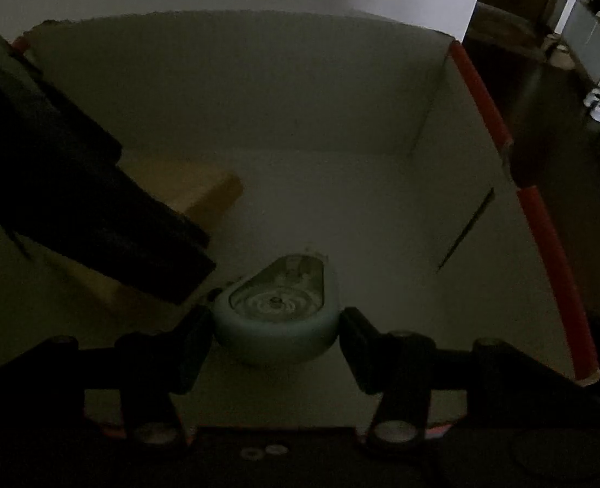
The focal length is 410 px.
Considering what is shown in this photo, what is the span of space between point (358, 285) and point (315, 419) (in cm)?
8.6

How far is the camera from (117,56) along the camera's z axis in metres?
0.21

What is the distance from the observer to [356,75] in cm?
24.2

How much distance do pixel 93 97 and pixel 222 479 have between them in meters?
0.26

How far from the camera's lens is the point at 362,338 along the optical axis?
0.12m

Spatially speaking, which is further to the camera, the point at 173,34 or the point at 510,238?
the point at 173,34

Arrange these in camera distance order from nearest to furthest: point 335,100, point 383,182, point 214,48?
1. point 214,48
2. point 335,100
3. point 383,182

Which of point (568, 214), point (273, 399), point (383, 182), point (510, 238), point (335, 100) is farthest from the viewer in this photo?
point (568, 214)

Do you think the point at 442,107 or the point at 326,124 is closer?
the point at 442,107

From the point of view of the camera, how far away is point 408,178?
0.29 metres

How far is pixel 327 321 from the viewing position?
136 millimetres

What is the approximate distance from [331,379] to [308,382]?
12 millimetres

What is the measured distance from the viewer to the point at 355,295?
240mm

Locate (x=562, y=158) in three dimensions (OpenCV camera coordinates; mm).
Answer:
(1170, -359, 1504)

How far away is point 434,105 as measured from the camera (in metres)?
0.25

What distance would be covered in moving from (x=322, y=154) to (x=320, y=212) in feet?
0.17

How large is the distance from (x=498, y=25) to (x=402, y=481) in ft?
9.05

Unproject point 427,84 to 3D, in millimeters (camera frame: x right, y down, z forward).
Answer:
(86, -104, 246)

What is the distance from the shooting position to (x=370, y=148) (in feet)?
0.97

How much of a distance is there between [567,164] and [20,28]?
74.95 inches

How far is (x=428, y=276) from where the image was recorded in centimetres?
25.1

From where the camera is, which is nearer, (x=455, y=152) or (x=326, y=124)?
(x=455, y=152)

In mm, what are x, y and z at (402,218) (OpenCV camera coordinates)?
(71, -17, 273)
